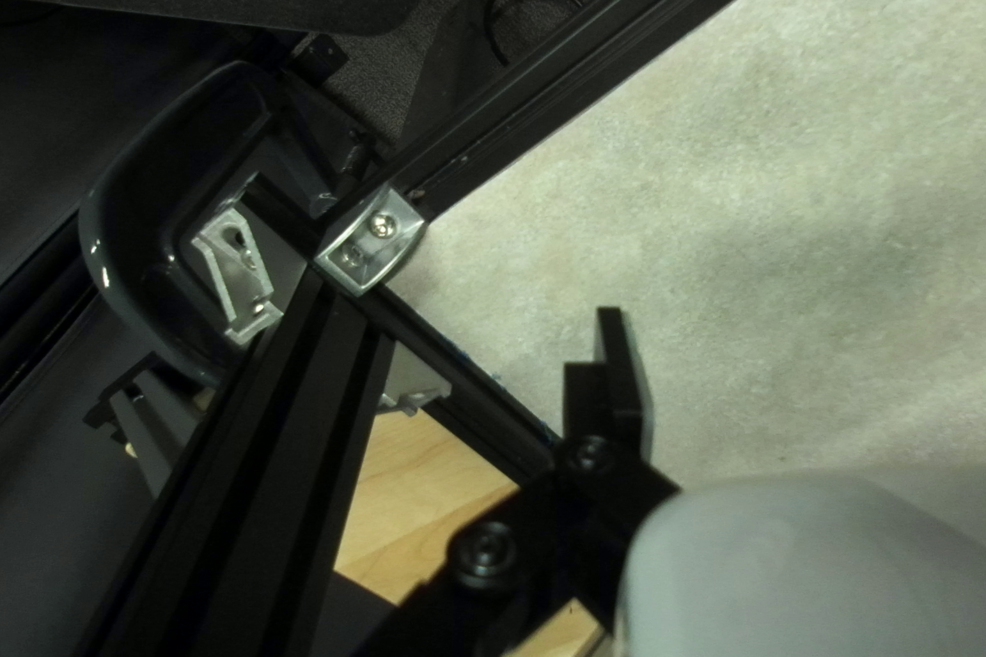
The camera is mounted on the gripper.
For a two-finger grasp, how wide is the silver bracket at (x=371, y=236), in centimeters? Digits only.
2
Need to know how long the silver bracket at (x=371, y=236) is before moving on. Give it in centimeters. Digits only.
3
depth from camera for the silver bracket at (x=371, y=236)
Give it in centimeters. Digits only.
23
